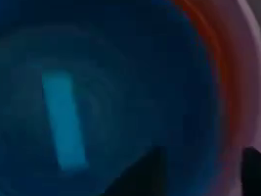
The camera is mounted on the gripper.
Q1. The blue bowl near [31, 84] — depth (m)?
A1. 0.157 m.

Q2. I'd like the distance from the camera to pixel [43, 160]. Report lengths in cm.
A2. 15.5 cm.

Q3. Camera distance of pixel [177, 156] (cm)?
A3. 15.4 cm.

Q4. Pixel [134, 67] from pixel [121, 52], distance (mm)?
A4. 10 mm.

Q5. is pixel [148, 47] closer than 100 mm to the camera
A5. No.

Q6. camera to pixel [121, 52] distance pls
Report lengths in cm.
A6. 16.1 cm.

